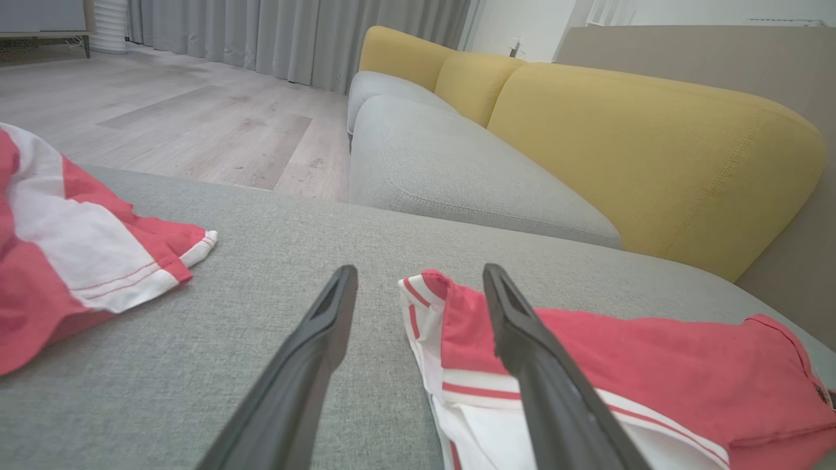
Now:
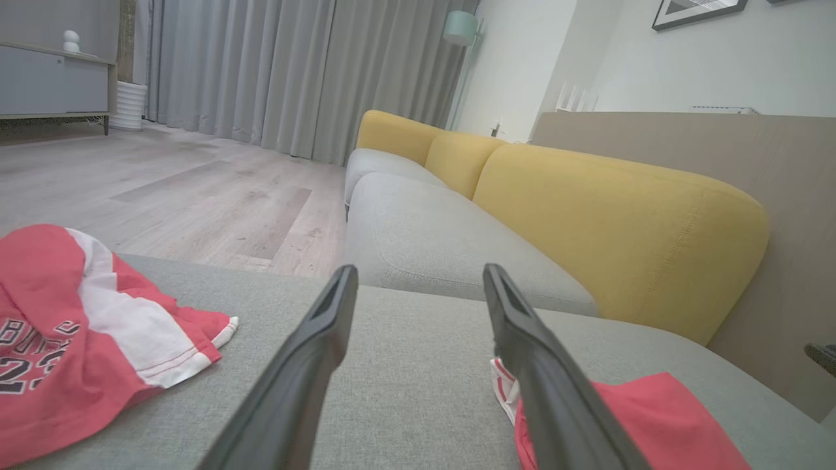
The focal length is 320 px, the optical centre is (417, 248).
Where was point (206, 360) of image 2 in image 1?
[172, 280]
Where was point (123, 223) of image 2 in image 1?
[112, 151]
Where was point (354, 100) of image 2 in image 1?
[356, 18]
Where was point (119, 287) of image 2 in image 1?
[67, 193]
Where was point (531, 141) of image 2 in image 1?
[557, 61]
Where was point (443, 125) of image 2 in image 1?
[455, 45]
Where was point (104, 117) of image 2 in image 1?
[84, 38]
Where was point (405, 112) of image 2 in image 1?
[413, 29]
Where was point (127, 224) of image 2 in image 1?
[115, 151]
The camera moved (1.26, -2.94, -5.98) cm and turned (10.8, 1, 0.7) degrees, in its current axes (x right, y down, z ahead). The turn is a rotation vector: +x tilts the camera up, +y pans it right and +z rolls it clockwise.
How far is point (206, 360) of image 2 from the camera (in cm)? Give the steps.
Same point in image 1: (172, 280)
Lens distortion: small
With the camera's turn undone = (172, 280) rotated by (-10.8, -1, -0.7) degrees = (154, 347)
Disparity in x = 154 - 206 = -52 px
Pixels from centre = 154 - 417 = -263 px
Depth = (focal length * move right - pixels from centre * move ahead) / disparity = (320 * 1.26 - (-263) * (-5.98)) / (-52) = (403.2 - 1572.74) / (-52) = -1169.54 / (-52) = 22.5 cm
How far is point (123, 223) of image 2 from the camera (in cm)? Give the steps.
Same point in image 1: (112, 151)
Lens distortion: too large to triangulate
Depth by eye ≈ 112.5 cm
